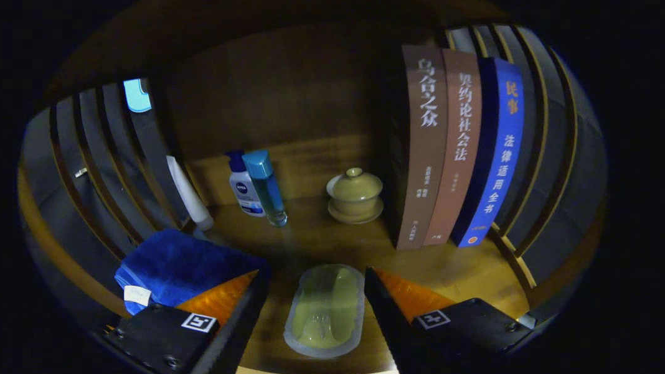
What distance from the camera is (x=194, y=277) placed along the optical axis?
0.518ft

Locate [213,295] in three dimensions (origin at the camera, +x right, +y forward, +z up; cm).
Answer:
(-6.8, 8.8, -7.3)

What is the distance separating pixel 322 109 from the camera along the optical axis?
0.960 feet

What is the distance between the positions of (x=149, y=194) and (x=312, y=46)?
14.76 inches

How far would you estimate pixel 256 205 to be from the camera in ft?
1.05

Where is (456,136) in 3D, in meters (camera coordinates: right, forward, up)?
(0.113, 0.156, 0.053)

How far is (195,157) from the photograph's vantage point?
12.92 inches

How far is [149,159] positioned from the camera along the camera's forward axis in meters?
0.24

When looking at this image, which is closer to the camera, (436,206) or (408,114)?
(408,114)

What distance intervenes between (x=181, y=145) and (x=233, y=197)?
0.547 feet

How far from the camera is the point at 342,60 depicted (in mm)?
248

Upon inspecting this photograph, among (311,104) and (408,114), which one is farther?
(311,104)

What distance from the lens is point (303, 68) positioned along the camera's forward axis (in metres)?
0.26

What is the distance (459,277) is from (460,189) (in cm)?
12.1

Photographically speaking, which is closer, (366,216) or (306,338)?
(306,338)

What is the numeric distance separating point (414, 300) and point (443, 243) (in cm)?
18.6

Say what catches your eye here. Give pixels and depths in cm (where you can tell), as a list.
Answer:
- pale oval packet (325,309)
- white tube (190,193): 27.9 cm
- wooden back panel (280,96): 27.9 cm
- blue cloth (174,268): 16.1 cm
- lidded cup (355,196): 26.9 cm
- wooden countertop (448,271): 19.9 cm

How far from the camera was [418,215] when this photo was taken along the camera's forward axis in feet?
0.69
